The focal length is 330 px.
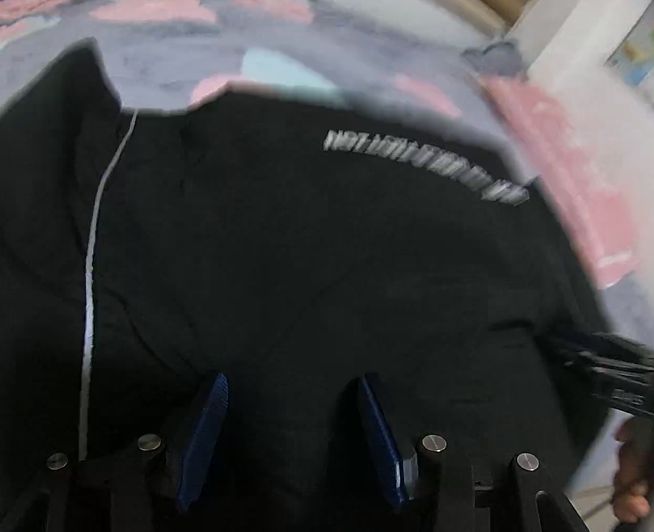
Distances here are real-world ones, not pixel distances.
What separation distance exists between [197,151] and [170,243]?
0.061 meters

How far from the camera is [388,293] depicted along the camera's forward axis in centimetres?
14.6

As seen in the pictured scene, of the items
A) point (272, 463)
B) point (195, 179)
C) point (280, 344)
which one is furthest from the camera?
point (195, 179)

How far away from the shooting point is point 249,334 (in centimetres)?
12.4

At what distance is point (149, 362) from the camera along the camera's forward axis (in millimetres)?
108

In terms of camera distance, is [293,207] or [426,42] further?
[426,42]

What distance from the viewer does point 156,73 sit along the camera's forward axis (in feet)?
0.935

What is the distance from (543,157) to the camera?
642mm

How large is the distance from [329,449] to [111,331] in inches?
3.85

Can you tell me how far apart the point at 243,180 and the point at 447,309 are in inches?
4.68

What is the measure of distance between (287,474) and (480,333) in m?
0.116

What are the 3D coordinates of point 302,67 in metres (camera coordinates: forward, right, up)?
(0.425, -0.029, 0.301)

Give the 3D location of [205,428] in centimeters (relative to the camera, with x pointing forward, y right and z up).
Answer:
(7.8, -3.4, -4.5)

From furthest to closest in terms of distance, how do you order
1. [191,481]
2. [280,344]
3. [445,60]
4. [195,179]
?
[445,60]
[195,179]
[280,344]
[191,481]

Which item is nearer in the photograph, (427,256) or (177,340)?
(177,340)

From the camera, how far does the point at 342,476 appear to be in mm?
102

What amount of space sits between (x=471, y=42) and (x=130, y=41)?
103.3 centimetres

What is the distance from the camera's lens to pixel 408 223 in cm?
16.4

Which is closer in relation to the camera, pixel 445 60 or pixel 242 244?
pixel 242 244

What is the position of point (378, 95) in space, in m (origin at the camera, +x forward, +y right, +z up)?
(0.477, 0.089, 0.280)

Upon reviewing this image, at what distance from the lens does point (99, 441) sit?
8.4 centimetres

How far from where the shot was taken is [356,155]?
0.174 meters

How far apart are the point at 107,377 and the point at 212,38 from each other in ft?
1.587
